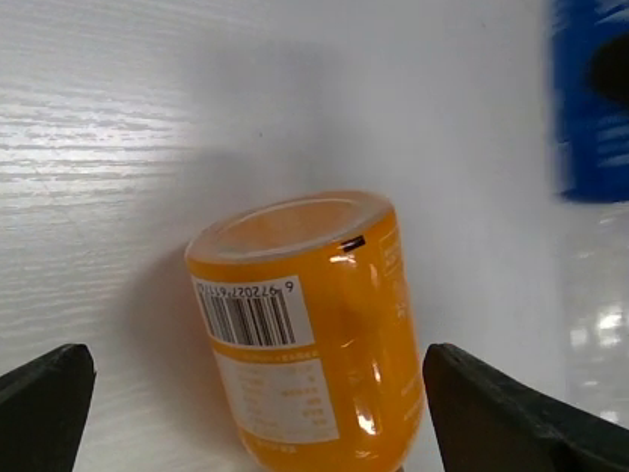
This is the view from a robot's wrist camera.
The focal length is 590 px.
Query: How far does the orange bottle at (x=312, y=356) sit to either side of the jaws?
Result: About 0.015 m to the right, I think.
